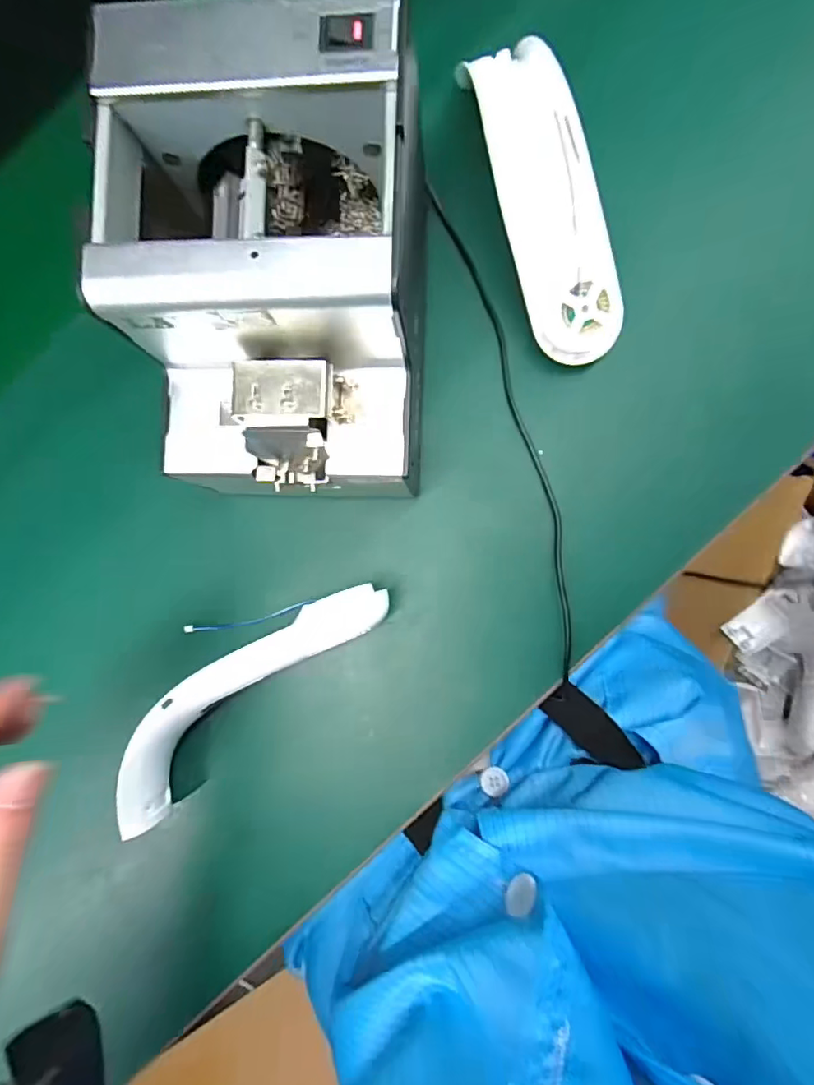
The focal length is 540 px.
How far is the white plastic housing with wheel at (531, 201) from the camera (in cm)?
31.5
